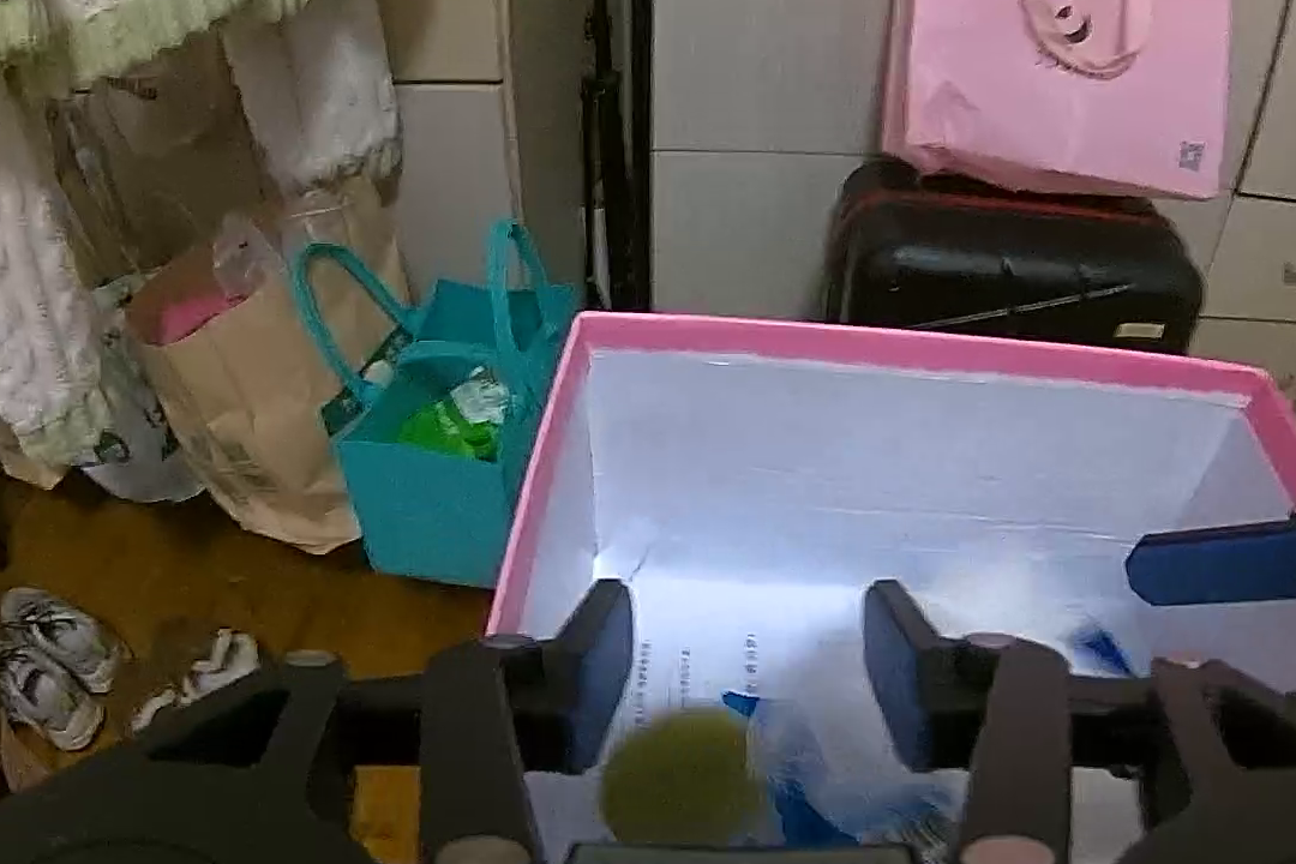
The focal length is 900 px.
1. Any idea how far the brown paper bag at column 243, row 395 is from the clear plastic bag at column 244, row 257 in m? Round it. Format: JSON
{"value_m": 0.16}
